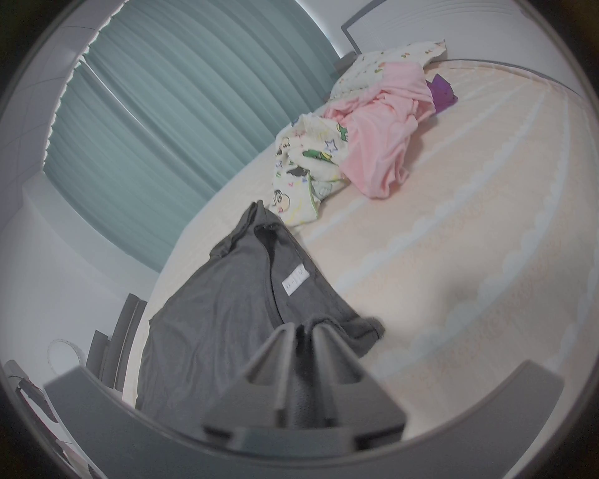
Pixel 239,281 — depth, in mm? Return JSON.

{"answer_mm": 232}

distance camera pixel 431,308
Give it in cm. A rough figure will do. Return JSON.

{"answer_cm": 9}

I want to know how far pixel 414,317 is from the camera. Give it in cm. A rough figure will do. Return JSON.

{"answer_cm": 9}

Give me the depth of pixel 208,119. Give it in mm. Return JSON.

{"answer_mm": 1061}

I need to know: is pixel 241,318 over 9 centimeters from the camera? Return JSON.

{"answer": true}

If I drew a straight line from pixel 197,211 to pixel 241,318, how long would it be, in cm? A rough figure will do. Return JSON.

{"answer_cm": 176}

